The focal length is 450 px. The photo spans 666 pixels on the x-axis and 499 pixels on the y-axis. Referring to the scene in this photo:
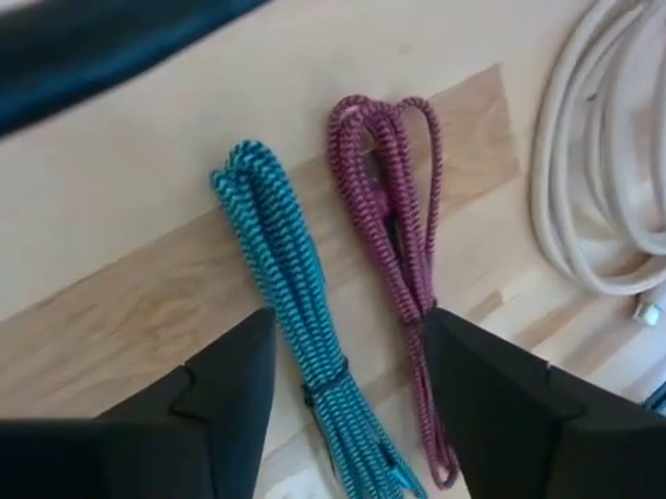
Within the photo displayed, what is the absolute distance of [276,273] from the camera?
13.6 centimetres

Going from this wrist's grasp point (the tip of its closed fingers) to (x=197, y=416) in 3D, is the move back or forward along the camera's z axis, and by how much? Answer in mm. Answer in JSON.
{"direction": "back", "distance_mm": 52}

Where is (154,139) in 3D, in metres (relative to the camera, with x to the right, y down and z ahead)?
(-0.050, -0.031, 0.123)

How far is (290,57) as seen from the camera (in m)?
0.136

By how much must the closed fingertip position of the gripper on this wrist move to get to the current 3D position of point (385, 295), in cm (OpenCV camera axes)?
(1.5, -0.3, 6.2)

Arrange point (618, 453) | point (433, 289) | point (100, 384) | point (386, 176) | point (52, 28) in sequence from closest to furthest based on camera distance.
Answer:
point (618, 453) < point (52, 28) < point (100, 384) < point (386, 176) < point (433, 289)

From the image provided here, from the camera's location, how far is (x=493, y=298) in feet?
0.657

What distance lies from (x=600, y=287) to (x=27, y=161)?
0.797ft

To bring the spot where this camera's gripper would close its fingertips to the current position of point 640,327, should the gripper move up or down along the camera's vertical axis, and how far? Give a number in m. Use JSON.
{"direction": "down", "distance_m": 0.025}

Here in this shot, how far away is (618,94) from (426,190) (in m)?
0.109

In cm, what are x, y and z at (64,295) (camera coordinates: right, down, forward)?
(-7.5, 1.3, 12.1)

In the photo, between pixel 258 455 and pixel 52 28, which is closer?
pixel 258 455

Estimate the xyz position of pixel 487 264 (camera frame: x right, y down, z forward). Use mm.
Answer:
(65, 6, 194)

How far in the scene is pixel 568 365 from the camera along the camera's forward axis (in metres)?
0.237

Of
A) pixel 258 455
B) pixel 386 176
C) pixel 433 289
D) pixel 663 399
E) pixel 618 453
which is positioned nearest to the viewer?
pixel 618 453

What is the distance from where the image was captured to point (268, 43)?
0.132 m

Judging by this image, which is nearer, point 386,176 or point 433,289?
point 386,176

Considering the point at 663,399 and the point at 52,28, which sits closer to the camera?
the point at 52,28

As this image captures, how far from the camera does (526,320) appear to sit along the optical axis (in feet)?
0.702

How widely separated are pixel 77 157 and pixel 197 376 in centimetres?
7.9

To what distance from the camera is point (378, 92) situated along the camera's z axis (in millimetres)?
152

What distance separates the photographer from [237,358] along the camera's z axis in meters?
0.076

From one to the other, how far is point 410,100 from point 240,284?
0.084 meters

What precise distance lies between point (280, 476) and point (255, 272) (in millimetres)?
85

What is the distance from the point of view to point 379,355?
177 mm

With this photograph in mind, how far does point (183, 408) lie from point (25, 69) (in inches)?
3.84

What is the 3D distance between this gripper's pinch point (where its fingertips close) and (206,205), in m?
0.060
